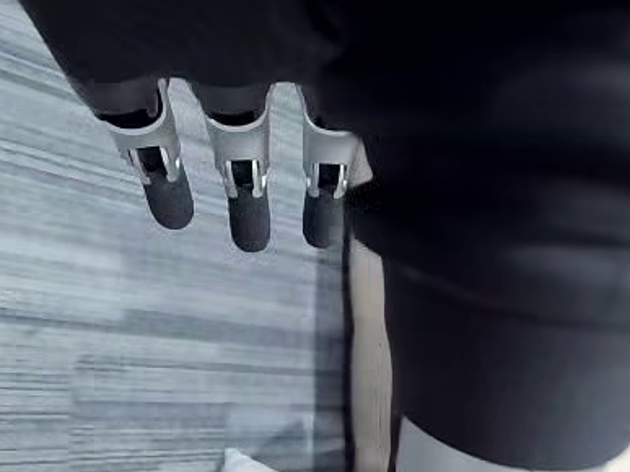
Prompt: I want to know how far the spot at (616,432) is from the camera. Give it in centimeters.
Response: Roughly 6.2cm.

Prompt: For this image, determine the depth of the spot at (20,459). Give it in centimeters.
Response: Around 47.2cm.

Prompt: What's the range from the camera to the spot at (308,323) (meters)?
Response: 0.699m.

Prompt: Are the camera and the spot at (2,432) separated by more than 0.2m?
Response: Yes.

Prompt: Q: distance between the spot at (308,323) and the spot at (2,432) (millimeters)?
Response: roughly 376mm

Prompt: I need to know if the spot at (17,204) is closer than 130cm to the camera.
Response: Yes.

